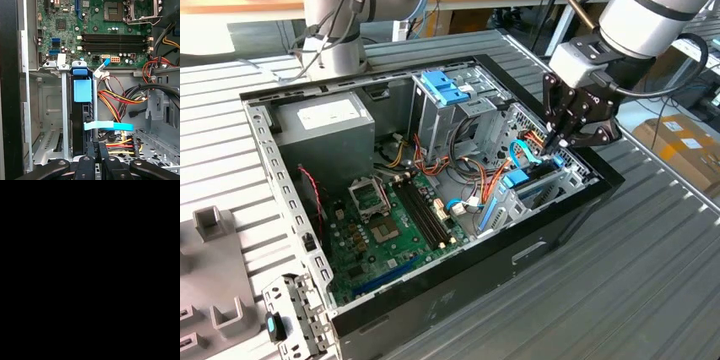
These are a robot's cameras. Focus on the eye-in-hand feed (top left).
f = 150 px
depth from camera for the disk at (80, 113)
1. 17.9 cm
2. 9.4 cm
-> 1
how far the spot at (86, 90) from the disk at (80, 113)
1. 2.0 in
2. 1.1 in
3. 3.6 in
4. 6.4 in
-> 2
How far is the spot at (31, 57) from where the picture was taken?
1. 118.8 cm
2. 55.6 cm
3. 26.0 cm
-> 3
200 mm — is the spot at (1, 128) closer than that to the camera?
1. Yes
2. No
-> 2
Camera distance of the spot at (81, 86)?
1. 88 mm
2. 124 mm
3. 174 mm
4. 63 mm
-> 3
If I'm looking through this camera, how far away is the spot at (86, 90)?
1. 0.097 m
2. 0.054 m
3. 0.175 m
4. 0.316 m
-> 3
